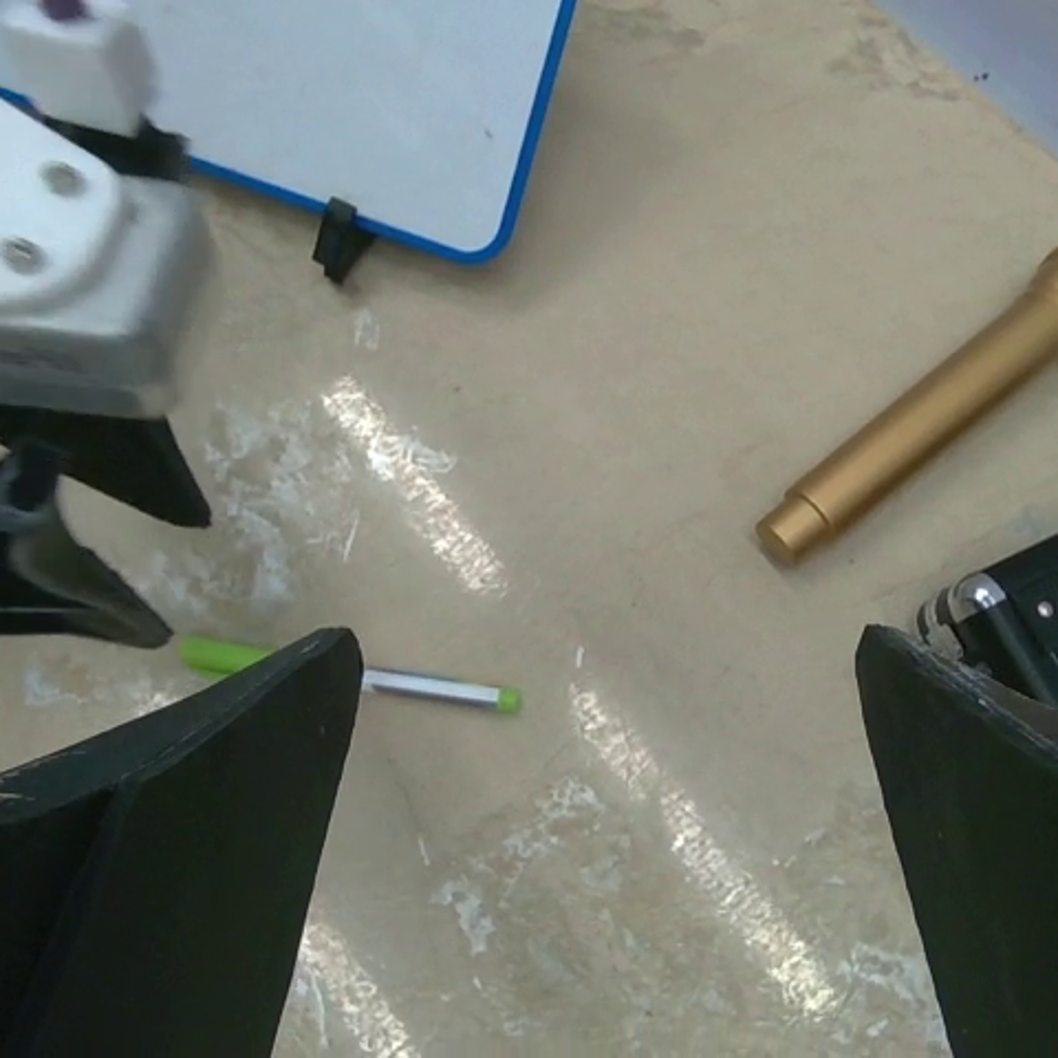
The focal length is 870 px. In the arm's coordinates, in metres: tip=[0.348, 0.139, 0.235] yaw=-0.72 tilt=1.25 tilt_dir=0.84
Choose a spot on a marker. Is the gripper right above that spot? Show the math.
Marker: pixel (208, 655)
Where the gripper would land: (588, 784)
Offset right in the picture ≈ -0.160 m
Offset up in the picture ≈ 0.049 m
Picture right, in the arm's axes = (cos(yaw), sin(yaw)) = (cos(-0.72), sin(-0.72)) = (0.752, -0.659)
Picture up, in the arm's axes = (-sin(yaw), cos(yaw)) = (0.659, 0.752)
Move = offset right · picture right + offset up · picture up = -0.160 · (0.752, -0.659) + 0.049 · (0.659, 0.752) = (-0.088, 0.142) m
Goal = tip + move = (0.348, 0.139) + (-0.088, 0.142) = (0.260, 0.281) m
Distance to move = √((-0.088)² + 0.142²) = 0.167 m
Lined up (within 0.02 m)? 0.167 ≥ 0.02, so no
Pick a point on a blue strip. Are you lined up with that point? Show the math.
Blue strip: pixel (236, 177)
Where the gripper would land: (588, 784)
Offset right in the picture ≈ -0.175 m
Offset up in the picture ≈ 0.277 m
Picture right, in the arm's axes = (cos(yaw), sin(yaw)) = (cos(-0.72), sin(-0.72)) = (0.752, -0.659)
Picture up, in the arm's axes = (-sin(yaw), cos(yaw)) = (0.659, 0.752)
Move = offset right · picture right + offset up · picture up = -0.175 · (0.752, -0.659) + 0.277 · (0.659, 0.752) = (0.051, 0.324) m
Goal = tip + move = (0.348, 0.139) + (0.051, 0.324) = (0.399, 0.463) m
Distance to move = √(0.051² + 0.324²) = 0.328 m
Lined up (within 0.02 m)? 0.328 ≥ 0.02, so no
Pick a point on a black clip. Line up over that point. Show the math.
Black clip: pixel (340, 247)
Where the gripper would land: (588, 784)
Offset right in the picture ≈ -0.121 m
Offset up in the picture ≈ 0.237 m
Picture right, in the arm's axes = (cos(yaw), sin(yaw)) = (cos(-0.72), sin(-0.72)) = (0.752, -0.659)
Picture up, in the arm's axes = (-sin(yaw), cos(yaw)) = (0.659, 0.752)
Move = offset right · picture right + offset up · picture up = -0.121 · (0.752, -0.659) + 0.237 · (0.659, 0.752) = (0.065, 0.258) m
Goal = tip + move = (0.348, 0.139) + (0.065, 0.258) = (0.413, 0.397) m
Distance to move = √(0.065² + 0.258²) = 0.266 m
Lined up before moving (within 0.02 m)? 0.266 ≥ 0.02, so no
